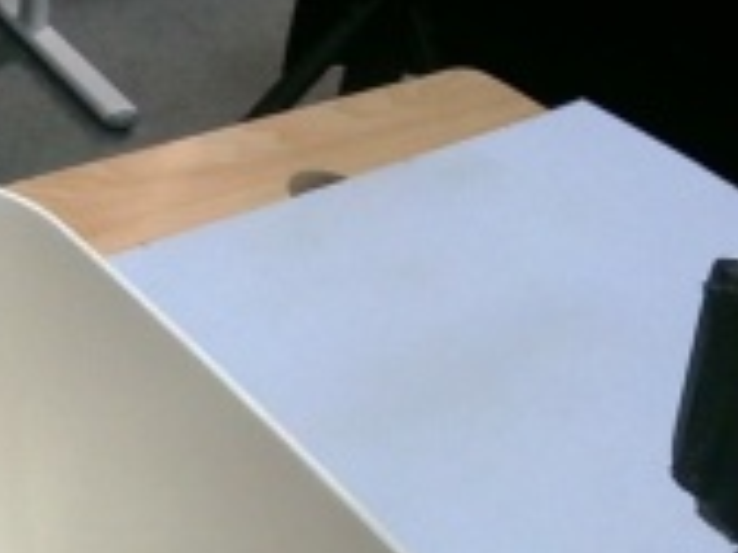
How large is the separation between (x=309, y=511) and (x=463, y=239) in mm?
370

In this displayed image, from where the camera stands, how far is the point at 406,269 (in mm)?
513

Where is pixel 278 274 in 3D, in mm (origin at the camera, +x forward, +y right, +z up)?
(480, -46, 1)

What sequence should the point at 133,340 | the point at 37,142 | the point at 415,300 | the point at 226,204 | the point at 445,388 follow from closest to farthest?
the point at 133,340 → the point at 445,388 → the point at 415,300 → the point at 226,204 → the point at 37,142

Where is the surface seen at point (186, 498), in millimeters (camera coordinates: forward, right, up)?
(222, -43, -52)

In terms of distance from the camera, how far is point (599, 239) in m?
0.592

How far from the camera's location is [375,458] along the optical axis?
40.3 centimetres

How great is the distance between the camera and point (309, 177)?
59.5 cm

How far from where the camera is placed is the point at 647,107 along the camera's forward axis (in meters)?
1.259

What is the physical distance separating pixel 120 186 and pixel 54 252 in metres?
0.316

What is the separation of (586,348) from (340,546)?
1.091 feet

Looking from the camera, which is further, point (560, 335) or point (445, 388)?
point (560, 335)

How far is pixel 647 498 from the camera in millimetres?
432

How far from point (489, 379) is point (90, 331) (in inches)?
10.47

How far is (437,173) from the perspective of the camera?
0.602 meters

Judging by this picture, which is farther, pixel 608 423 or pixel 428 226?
pixel 428 226

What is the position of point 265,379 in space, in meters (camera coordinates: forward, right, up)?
(0.418, -0.046, -0.045)

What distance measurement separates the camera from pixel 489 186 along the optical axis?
0.606 m

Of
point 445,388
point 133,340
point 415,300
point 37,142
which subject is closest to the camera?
point 133,340

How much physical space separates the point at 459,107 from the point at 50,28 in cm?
136.6

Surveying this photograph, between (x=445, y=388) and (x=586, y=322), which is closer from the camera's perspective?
(x=445, y=388)

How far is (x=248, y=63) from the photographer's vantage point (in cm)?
203.5

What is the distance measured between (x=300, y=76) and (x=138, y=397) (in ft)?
4.875
